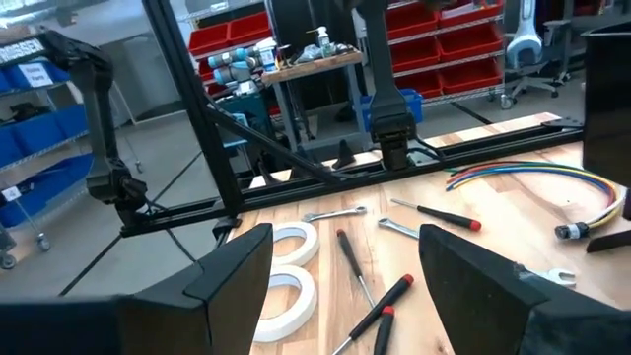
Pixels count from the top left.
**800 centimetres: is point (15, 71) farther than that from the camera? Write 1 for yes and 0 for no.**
0

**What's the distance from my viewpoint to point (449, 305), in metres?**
~0.085 metres

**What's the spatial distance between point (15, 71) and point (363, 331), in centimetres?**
~436.4 centimetres

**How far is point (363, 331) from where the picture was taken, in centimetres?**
~36.3 centimetres

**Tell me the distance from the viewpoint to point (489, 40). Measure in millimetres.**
~3201 millimetres

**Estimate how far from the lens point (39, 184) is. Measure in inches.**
~130.5 inches

